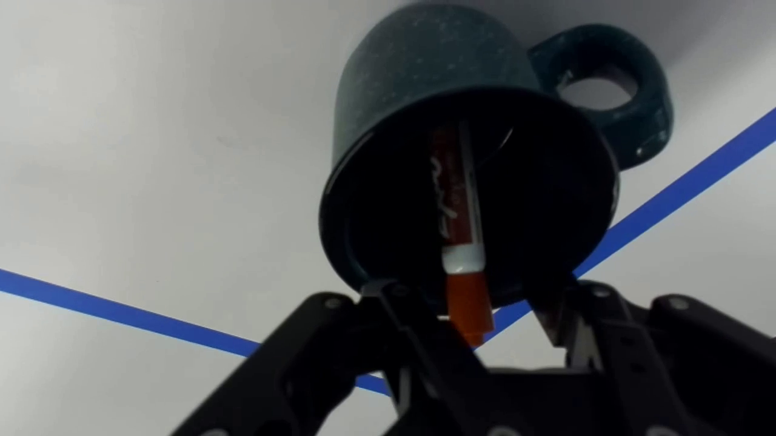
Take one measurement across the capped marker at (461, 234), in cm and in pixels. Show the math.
True size ~ 1.5 cm
Endpoints: (443, 237), (482, 232)
Size in the image = sqrt((482 - 443)**2 + (237 - 232)**2) = 39 px
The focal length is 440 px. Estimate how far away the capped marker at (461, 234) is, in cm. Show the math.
Distance from the camera = focal length * true size / size in the image = 440 * 1.5 / 39 = 16.9 cm
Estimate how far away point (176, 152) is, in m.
0.228
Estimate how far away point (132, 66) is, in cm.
19.6
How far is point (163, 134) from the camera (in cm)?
22.0
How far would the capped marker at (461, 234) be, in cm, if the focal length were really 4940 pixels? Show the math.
Distance from the camera = focal length * true size / size in the image = 4940 * 1.5 / 39 = 190.0 cm
